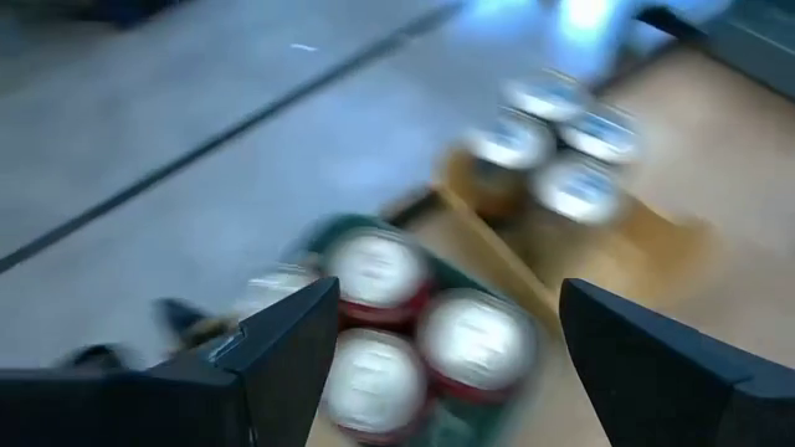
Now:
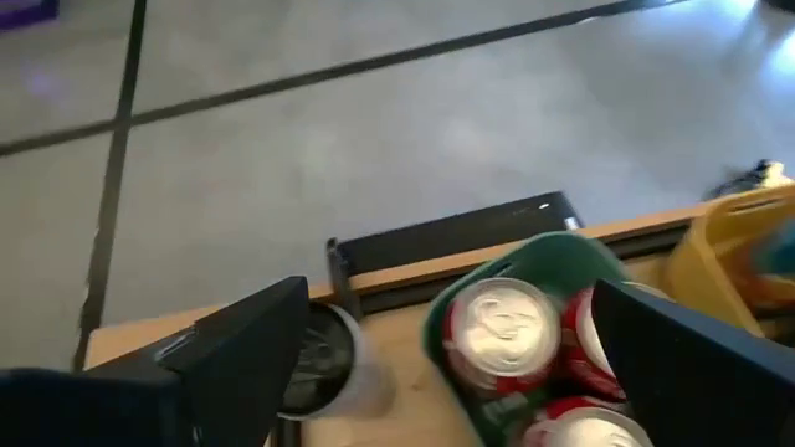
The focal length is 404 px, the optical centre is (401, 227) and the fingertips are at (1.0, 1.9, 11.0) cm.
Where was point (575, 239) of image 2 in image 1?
[354, 218]
